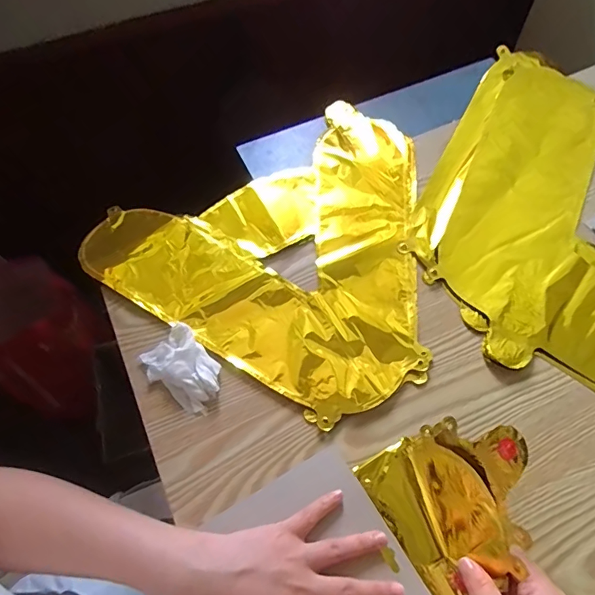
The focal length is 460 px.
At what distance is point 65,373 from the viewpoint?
41.48 inches

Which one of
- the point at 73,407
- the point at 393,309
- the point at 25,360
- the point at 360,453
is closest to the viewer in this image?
the point at 360,453

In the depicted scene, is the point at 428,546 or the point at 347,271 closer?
the point at 428,546

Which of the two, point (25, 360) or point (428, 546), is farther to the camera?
point (25, 360)

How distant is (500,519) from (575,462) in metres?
0.123

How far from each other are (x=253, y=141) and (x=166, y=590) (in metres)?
0.520

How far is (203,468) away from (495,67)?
2.028 ft

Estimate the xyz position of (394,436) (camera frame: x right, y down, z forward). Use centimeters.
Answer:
(8.7, 12.6, 41.8)

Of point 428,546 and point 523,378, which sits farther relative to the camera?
point 523,378

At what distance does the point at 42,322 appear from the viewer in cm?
95.8

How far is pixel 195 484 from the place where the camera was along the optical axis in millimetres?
397

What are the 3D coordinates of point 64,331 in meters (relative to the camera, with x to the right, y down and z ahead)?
(-0.495, 0.074, 0.964)

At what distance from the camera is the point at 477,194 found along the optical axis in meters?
0.550

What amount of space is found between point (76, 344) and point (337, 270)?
0.716 m

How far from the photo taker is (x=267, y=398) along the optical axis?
0.436 meters

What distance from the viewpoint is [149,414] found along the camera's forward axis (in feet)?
1.404

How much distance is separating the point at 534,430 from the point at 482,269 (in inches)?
6.70

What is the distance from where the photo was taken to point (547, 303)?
1.574ft

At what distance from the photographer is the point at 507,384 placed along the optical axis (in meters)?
0.443

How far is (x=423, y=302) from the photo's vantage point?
1.600 ft

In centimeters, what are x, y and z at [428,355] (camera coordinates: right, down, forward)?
(12.6, 5.7, 45.2)

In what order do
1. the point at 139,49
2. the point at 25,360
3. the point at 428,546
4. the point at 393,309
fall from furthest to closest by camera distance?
the point at 25,360 > the point at 139,49 > the point at 393,309 > the point at 428,546

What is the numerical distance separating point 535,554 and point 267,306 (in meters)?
0.316
